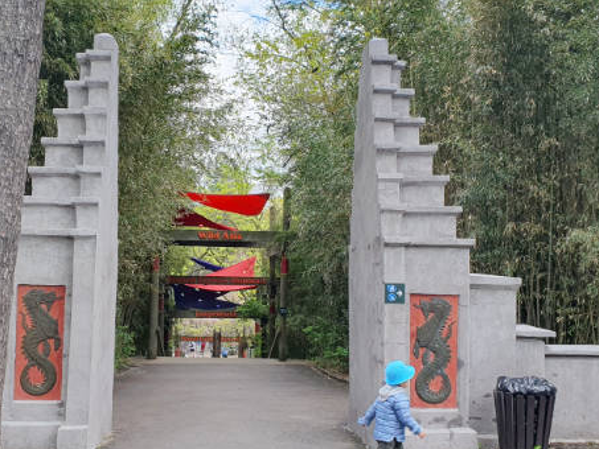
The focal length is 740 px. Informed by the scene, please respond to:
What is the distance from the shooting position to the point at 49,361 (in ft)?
24.7

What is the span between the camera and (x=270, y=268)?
19.2 metres

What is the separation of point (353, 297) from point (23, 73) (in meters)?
5.36

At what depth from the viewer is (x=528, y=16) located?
1026cm

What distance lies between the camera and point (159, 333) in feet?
65.0

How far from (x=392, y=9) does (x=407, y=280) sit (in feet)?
24.0

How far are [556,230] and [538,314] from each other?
1.18 metres

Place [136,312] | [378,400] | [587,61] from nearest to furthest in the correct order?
1. [378,400]
2. [587,61]
3. [136,312]

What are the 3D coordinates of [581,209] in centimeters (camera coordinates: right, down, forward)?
(372, -20, 1007)

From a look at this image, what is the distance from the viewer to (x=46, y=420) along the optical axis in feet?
24.5

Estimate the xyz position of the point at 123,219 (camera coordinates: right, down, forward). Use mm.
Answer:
(-2903, -76, 11984)

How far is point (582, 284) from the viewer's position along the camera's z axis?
9919 mm

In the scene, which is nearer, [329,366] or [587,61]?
[587,61]

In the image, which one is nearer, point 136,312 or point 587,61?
point 587,61

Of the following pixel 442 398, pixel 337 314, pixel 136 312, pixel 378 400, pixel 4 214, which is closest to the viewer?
pixel 4 214

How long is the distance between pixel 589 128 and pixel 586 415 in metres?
3.64

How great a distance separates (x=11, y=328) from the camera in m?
7.44

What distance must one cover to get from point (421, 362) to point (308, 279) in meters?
9.55

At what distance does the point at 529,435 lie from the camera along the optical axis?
301 inches

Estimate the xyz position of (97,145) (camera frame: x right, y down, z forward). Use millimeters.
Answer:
(-2257, -878, 8076)

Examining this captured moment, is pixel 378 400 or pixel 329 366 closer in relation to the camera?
pixel 378 400

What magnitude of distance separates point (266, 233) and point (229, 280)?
67.2 inches

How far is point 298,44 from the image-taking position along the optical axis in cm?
1979
